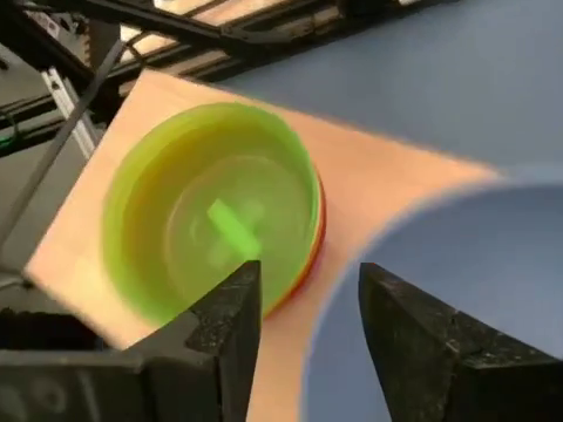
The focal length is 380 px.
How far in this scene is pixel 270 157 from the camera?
8.72 inches

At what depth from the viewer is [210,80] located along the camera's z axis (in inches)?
19.12

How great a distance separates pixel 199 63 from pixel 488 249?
0.423 m

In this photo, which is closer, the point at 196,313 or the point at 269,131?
the point at 196,313

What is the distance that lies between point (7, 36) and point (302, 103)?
0.315 metres

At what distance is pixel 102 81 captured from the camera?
47.5 cm

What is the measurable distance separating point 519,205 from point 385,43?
35.1cm

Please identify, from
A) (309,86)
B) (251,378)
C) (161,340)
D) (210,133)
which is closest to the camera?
(161,340)

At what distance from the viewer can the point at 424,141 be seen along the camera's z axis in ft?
1.294

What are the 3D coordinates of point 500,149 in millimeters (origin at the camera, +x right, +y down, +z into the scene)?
(212, -60, 370)

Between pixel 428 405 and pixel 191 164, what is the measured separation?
192 mm

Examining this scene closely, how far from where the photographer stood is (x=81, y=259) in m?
0.288

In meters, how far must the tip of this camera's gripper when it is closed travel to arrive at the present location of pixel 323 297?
0.125

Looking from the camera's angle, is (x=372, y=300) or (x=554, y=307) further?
(x=554, y=307)

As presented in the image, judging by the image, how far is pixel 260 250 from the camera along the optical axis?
8.50 inches

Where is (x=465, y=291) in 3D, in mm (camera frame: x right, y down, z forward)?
(88, 38, 181)

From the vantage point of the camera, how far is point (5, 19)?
35.4 centimetres

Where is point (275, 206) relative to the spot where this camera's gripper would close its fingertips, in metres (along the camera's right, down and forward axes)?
(-0.012, -0.021, 0.110)

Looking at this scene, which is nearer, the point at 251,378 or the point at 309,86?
the point at 251,378

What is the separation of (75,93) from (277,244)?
39.2cm

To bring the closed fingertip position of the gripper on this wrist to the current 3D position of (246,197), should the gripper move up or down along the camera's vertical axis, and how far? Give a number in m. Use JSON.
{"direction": "up", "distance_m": 0.027}

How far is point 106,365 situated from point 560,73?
47.3cm

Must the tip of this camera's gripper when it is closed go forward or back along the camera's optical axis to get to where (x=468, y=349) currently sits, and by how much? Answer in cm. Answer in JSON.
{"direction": "back", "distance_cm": 5.0}

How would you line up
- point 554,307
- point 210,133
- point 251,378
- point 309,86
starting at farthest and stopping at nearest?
point 309,86, point 210,133, point 554,307, point 251,378

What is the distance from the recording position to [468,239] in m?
0.168

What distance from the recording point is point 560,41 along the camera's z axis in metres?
0.386

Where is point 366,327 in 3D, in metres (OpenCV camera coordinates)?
(0.021, 0.029, 0.096)
